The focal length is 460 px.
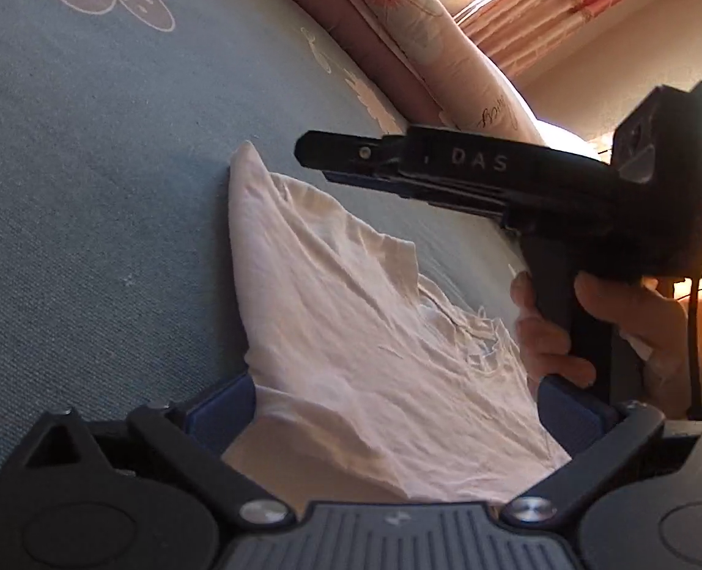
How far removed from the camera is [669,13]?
1736mm

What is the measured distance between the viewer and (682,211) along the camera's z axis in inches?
5.74

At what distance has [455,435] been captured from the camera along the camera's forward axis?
28.8 cm

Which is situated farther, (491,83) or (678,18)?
(678,18)

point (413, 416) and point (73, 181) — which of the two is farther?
point (413, 416)

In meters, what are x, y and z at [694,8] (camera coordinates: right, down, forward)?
(1.850, -1.534, 1.614)

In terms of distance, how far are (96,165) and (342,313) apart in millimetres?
154

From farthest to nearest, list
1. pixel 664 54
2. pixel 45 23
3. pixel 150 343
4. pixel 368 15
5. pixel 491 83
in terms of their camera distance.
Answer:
pixel 664 54 > pixel 491 83 > pixel 368 15 > pixel 45 23 > pixel 150 343

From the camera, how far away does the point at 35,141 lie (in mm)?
143

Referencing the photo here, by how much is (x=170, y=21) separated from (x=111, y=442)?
320 mm

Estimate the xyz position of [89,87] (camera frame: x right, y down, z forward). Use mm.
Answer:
(-132, -95, 183)

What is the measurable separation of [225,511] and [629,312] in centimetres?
17.7

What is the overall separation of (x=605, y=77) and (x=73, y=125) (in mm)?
2456

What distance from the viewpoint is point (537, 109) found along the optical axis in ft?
7.104

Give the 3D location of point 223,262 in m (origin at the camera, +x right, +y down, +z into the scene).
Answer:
(-0.058, -0.010, 0.203)

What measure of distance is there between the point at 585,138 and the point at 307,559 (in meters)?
2.184

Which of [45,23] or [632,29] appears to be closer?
[45,23]

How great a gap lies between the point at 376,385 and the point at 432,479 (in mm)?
63

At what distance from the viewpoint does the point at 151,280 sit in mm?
164

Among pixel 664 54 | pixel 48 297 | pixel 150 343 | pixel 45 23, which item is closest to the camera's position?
pixel 48 297

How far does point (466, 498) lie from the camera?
250 millimetres

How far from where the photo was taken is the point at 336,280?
0.905ft

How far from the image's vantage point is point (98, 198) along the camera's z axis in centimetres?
16.0
